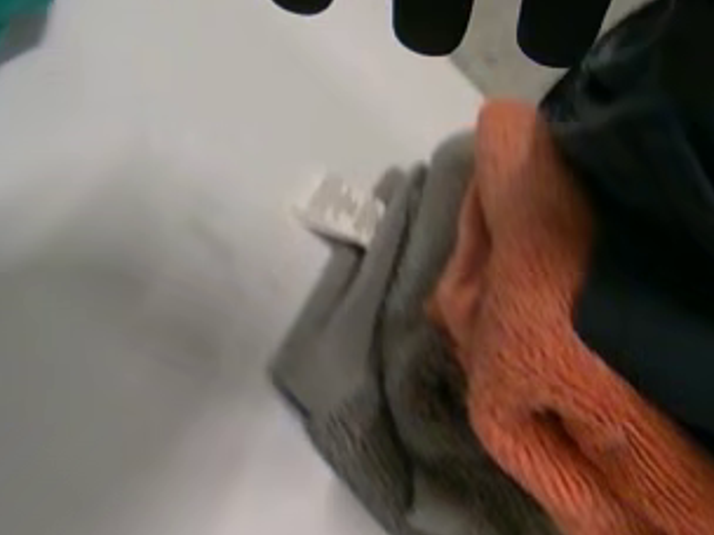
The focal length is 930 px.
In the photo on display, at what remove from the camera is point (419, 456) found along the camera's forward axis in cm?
25.8

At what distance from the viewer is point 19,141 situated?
0.252 m

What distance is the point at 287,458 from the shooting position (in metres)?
0.253

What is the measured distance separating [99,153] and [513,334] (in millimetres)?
139

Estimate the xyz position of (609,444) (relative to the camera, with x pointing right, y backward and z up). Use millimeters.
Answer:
(55, -205, -39)

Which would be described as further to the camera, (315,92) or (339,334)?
(315,92)

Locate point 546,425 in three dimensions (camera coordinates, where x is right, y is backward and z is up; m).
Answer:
(0.042, -0.209, -0.036)

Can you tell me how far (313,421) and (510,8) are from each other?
436mm

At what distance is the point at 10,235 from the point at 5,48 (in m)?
0.076

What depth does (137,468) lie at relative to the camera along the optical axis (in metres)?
0.210

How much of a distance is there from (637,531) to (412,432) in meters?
0.065

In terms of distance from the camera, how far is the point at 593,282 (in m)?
0.211

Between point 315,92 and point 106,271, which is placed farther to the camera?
point 315,92

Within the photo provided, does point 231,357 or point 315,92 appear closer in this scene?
point 231,357

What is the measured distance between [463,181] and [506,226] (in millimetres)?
118

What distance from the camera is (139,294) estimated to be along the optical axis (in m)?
0.249

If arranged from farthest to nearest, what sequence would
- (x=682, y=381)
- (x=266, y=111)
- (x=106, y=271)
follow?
1. (x=266, y=111)
2. (x=106, y=271)
3. (x=682, y=381)

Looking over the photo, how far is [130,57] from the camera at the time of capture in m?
0.325

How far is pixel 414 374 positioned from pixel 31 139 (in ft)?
0.411

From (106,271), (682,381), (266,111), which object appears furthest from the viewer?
(266,111)

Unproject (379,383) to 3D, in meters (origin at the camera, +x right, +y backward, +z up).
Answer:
(0.006, -0.268, -0.034)

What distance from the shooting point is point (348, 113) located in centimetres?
43.7

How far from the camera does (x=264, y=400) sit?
262 millimetres
